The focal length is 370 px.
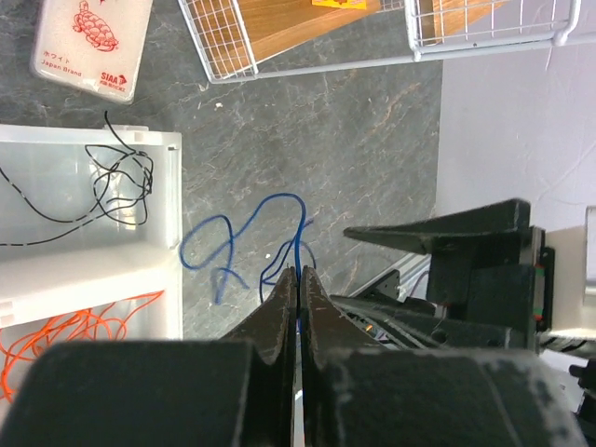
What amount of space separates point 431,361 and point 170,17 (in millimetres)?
391

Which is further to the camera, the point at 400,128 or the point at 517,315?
the point at 400,128

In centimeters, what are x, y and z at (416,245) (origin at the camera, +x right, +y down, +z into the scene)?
(8.2, 1.5, 26.4)

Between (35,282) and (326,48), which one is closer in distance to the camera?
(35,282)

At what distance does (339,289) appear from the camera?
626mm

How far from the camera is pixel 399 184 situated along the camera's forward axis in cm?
67.9

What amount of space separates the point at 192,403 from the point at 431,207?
81.5 centimetres

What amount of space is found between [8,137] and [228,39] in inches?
8.79

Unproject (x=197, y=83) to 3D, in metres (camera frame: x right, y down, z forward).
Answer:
(-0.108, -0.143, 0.369)

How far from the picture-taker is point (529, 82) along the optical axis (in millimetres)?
639

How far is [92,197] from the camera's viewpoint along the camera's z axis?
0.32 meters

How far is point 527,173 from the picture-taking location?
0.69 metres

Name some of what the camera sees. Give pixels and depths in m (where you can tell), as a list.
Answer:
- white sponge packet [91,42]: 0.275 m
- thin blue cable [296,233]

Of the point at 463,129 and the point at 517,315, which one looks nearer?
the point at 517,315

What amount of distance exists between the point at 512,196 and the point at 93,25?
741 millimetres

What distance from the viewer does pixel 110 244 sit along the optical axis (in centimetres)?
34.1

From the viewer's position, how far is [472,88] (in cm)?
70.6

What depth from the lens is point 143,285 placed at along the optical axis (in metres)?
0.30
